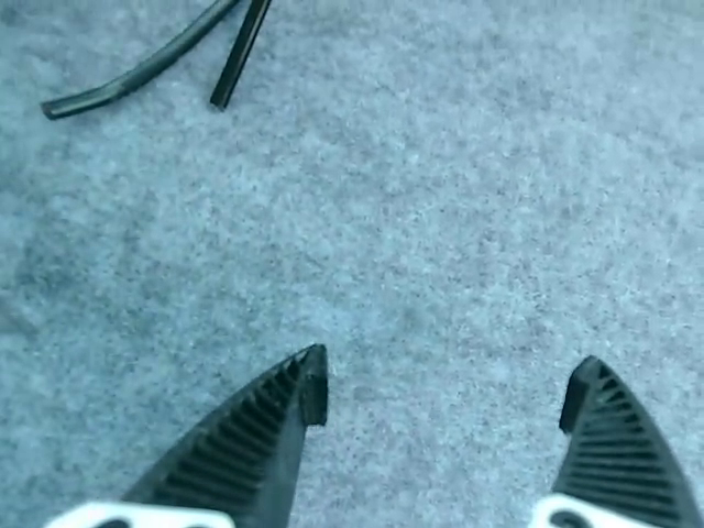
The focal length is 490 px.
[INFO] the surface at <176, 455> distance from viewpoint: 3.4 in
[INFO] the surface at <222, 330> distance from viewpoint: 5.6 in
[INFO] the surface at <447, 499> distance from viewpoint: 5.8 in
